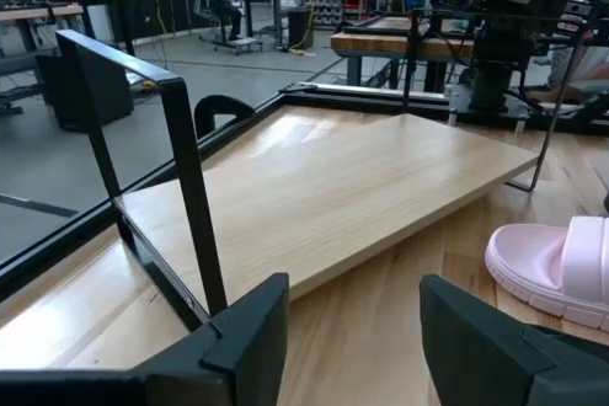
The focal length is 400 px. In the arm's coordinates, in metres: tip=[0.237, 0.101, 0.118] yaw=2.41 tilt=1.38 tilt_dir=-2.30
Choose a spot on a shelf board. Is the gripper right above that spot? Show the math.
Shelf board: at (334, 172)
Spot straight below the gripper: below the picture
Offset right in the picture: about 0.000 m
Offset up in the picture: about 0.295 m
Picture right, in the arm's axes = (cos(yaw), sin(yaw)) = (cos(2.41), sin(2.41)) = (-0.744, 0.668)
Picture up, in the arm's axes = (-sin(yaw), cos(yaw)) = (-0.668, -0.744)
Move = offset right * picture right + offset up * picture up = 0.000 * (-0.744, 0.668) + 0.295 * (-0.668, -0.744) = (-0.197, -0.219) m
Goal = tip + move = (0.237, 0.101) + (-0.197, -0.219) = (0.040, -0.118) m
Length of the move = sqrt((-0.197)^2 + (-0.219)^2) = 0.295 m
Lined up (within 0.02 m)? 0.295 >= 0.02, so no
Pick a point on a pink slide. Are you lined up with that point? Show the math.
Pink slide: at (604, 267)
Spot straight below the gripper: below the picture
Offset right in the picture: about 0.181 m
Offset up in the picture: about 0.133 m
Picture right, in the arm's axes = (cos(yaw), sin(yaw)) = (cos(2.41), sin(2.41)) = (-0.744, 0.668)
Picture up, in the arm's axes = (-sin(yaw), cos(yaw)) = (-0.668, -0.744)
Move = offset right * picture right + offset up * picture up = 0.181 * (-0.744, 0.668) + 0.133 * (-0.668, -0.744) = (-0.224, 0.022) m
Goal = tip + move = (0.237, 0.101) + (-0.224, 0.022) = (0.013, 0.123) m
Length of the move = sqrt((-0.224)^2 + 0.022^2) = 0.225 m
Lined up (within 0.02 m)? 0.225 >= 0.02, so no
